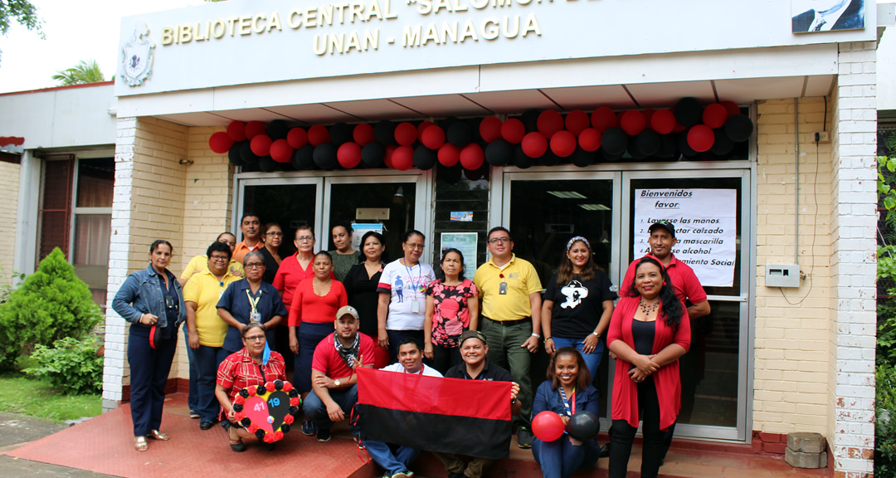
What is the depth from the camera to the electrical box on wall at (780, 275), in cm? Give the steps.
Opposite edges: (765, 275), (799, 276)
Real span parallel to the image plane: about 27.4 cm
Span in the image = sqrt((799 - 765)^2 + (276 - 275)^2) = 34 px
Focal length: about 630 px
Depth = focal length * real span / span in the image = 630 * 27.4 / 34 = 507.7 cm
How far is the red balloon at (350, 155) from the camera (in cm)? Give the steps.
Opposite edges: (349, 141), (349, 168)
Real span parallel to the image plane: about 26.3 cm
Span in the image = 168 - 141 = 27 px
Depth = focal length * real span / span in the image = 630 * 26.3 / 27 = 613.7 cm
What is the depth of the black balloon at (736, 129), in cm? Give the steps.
Opposite edges: (724, 127), (753, 127)
Real span parallel to the image plane: about 23.0 cm
Span in the image = 753 - 724 = 29 px
Depth = focal length * real span / span in the image = 630 * 23.0 / 29 = 499.7 cm
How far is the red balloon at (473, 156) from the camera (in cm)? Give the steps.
Opposite edges: (472, 142), (472, 170)
Real span parallel to the image plane: about 24.7 cm
Span in the image = 170 - 142 = 28 px
Depth = focal length * real span / span in the image = 630 * 24.7 / 28 = 555.8 cm
